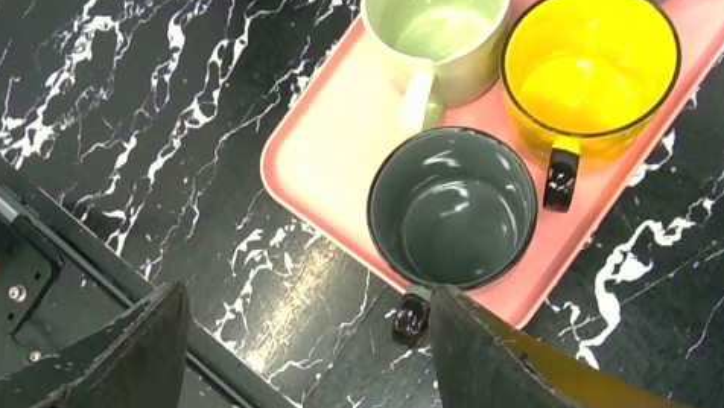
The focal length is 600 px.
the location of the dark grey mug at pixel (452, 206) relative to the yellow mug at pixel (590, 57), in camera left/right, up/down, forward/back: 3.3 in left, 3.7 in down and 0.6 in forward
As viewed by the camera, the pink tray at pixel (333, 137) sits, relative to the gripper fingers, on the right.
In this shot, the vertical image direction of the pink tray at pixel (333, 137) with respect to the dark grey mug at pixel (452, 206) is up.
